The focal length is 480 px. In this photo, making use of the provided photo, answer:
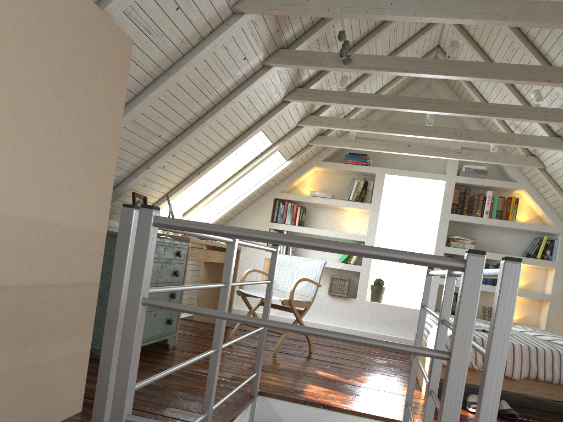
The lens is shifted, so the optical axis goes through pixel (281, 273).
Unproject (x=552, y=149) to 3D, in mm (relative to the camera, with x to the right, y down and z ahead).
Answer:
(2039, -939, 3641)

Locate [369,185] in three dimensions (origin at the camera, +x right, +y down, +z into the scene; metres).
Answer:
(0.92, -0.91, 5.03)

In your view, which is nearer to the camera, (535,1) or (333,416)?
(535,1)

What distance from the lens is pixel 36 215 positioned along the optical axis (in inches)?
62.0

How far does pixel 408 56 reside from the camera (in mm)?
4205

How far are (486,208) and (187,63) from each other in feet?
11.6

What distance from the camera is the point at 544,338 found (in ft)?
11.5

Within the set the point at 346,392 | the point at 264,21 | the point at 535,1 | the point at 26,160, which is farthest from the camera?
the point at 346,392

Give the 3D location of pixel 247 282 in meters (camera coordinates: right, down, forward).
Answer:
(-0.15, 0.04, 2.12)

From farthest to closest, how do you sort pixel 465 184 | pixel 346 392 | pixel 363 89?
pixel 465 184 → pixel 363 89 → pixel 346 392

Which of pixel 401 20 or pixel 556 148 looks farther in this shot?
pixel 556 148

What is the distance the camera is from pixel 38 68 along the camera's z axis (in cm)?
149

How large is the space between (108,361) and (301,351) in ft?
10.2

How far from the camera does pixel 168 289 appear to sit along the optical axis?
132 centimetres

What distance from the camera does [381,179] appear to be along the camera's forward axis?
4.99 m

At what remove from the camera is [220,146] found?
350 cm

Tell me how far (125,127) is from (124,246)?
5.72 ft

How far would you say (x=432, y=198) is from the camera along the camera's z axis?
17.0 ft

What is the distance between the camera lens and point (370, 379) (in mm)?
3436

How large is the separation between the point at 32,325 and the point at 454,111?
2.82m

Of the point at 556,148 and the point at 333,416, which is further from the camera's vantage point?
the point at 556,148

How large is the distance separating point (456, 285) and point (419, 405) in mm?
2234

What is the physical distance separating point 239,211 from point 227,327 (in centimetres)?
129
